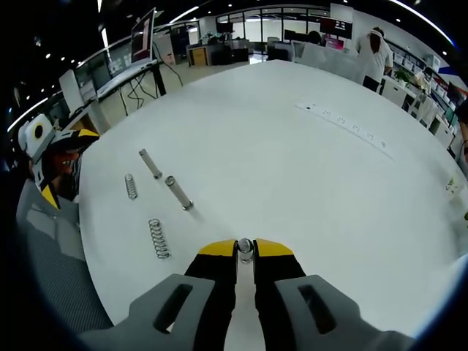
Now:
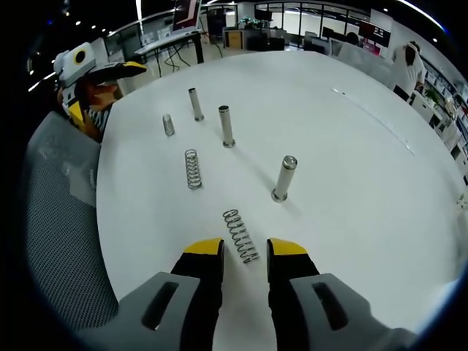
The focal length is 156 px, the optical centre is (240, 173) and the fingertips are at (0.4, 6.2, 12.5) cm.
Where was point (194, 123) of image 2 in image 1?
[154, 180]
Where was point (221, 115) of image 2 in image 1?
[170, 187]
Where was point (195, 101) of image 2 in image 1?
[149, 161]
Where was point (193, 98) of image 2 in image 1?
[146, 159]
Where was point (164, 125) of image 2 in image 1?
[127, 186]
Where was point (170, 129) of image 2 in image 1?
[132, 192]
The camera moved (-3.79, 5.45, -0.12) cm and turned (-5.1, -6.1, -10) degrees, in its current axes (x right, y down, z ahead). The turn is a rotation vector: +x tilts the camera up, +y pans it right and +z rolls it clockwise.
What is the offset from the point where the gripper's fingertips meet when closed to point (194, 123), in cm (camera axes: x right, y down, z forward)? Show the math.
Same point in image 1: (154, 180)
Lens distortion: too large to triangulate
Depth ≈ 24.5 cm
Right of the camera ≈ -7.6 cm
Down from the camera ≈ -8.5 cm
Offset = (right, down, depth) − fingertips = (-7.6, -8.5, 24.5) − (0.4, 6.2, 12.5) = (-8.0, -14.7, 12.0) cm
Would the fingertips close on that exact spot? no
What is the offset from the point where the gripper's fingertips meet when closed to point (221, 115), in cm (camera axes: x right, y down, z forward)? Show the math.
Same point in image 1: (170, 187)
Lens distortion: too large to triangulate
Depth ≈ 16.5 cm
Right of the camera ≈ -2.0 cm
Down from the camera ≈ -6.6 cm
Offset = (right, down, depth) − fingertips = (-2.0, -6.6, 16.5) − (0.4, 6.2, 12.5) = (-2.4, -12.8, 4.0) cm
Would the fingertips close on that exact spot? no
